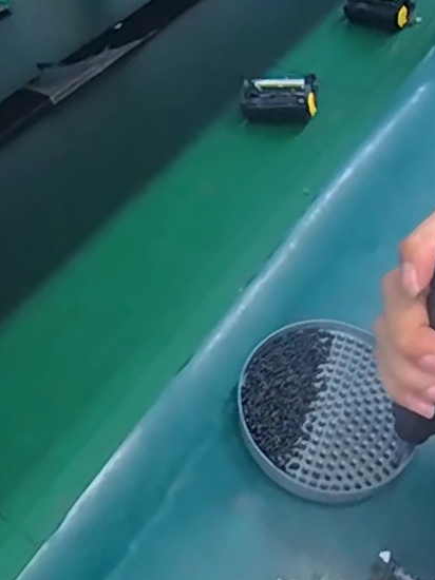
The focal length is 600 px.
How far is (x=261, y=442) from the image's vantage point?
1.218ft

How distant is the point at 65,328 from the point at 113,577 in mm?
187

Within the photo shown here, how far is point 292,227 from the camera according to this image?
0.492 meters

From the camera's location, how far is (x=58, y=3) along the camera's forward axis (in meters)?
0.923

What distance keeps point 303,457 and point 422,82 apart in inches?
17.06

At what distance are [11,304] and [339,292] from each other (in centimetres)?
25.3

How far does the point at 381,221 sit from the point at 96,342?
0.249 m

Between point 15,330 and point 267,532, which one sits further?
point 15,330

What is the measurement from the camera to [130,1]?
3.280 feet

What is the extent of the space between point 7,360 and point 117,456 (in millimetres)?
122

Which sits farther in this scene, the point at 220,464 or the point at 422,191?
the point at 422,191

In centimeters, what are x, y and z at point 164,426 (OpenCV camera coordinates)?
(-3.4, 8.7, 39.4)

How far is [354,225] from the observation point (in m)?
0.491

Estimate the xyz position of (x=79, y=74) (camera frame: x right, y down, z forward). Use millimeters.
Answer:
(-144, -227, 623)

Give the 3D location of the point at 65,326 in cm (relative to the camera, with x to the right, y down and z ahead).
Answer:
(-11.5, 2.7, 46.7)

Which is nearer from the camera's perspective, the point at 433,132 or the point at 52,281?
the point at 52,281

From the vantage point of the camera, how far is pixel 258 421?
0.379 metres

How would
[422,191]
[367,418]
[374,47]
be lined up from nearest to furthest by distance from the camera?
1. [367,418]
2. [422,191]
3. [374,47]

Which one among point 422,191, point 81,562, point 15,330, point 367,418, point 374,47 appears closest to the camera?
point 81,562

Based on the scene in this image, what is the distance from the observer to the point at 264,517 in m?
0.360

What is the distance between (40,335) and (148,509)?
0.165m

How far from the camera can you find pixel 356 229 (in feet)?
1.605

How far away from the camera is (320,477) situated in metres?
0.365
